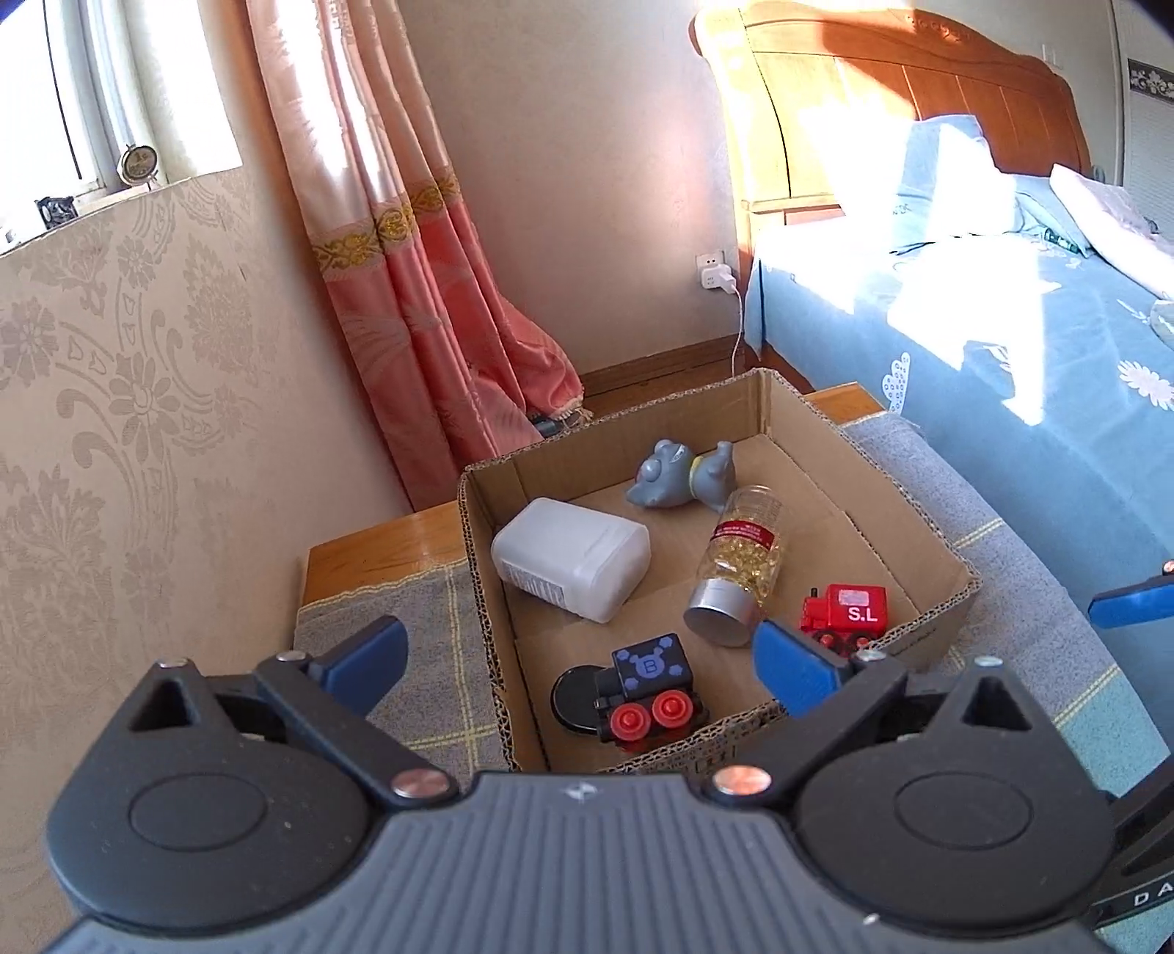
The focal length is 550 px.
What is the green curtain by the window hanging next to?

The curtain is pink, not green; it hangs by the wall.

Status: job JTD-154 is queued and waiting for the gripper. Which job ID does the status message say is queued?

The queued job is JTD-154.

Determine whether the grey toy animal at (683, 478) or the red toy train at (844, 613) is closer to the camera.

That would be the red toy train.

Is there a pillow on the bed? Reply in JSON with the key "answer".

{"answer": "yes"}

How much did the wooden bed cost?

Can't tell from the photo.

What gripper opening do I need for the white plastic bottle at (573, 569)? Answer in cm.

6.4 centimetres

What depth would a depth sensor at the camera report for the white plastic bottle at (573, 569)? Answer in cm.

The camera is 31.3 centimetres from the white plastic bottle at (573, 569).

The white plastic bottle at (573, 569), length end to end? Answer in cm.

I make the white plastic bottle at (573, 569) about 9.3 centimetres.

